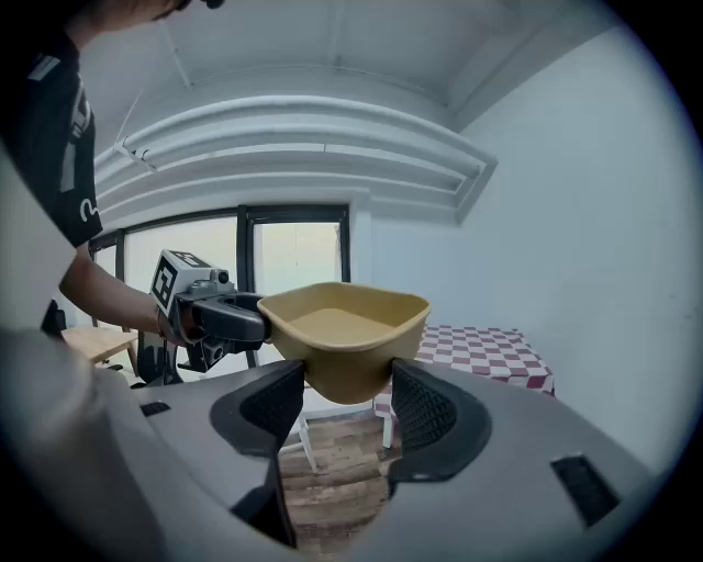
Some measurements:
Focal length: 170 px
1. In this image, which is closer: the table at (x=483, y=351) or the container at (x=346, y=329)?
the container
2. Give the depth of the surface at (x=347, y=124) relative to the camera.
30.4 in
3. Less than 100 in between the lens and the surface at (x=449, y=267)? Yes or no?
yes
